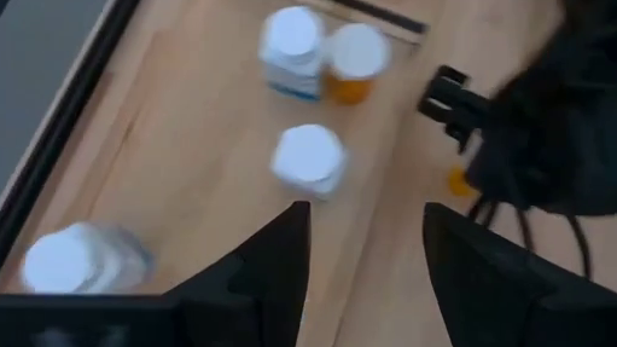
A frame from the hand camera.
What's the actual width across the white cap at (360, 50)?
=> 4.5 cm or so.
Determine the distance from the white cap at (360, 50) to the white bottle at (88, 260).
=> Straight line: 22.8 cm.
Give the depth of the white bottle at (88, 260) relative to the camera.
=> The white bottle at (88, 260) sits about 23.5 cm away.
